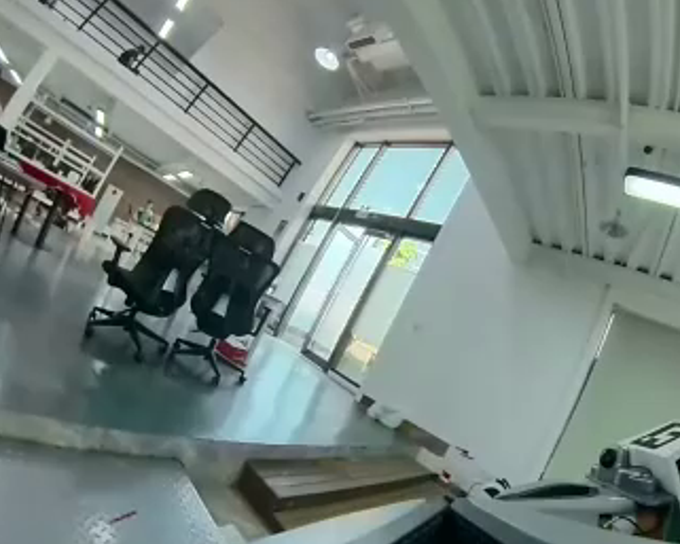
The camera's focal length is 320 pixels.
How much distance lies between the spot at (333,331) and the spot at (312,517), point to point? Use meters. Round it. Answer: 3.8
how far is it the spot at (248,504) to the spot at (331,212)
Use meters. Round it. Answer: 5.7
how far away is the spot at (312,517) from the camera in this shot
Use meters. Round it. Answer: 1.4
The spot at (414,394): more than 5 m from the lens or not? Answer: Nope.
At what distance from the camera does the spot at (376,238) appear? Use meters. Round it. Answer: 5.6
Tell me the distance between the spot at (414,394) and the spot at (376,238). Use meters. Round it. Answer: 2.9
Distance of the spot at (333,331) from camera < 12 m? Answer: Yep.
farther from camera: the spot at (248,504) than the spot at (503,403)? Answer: Nope.
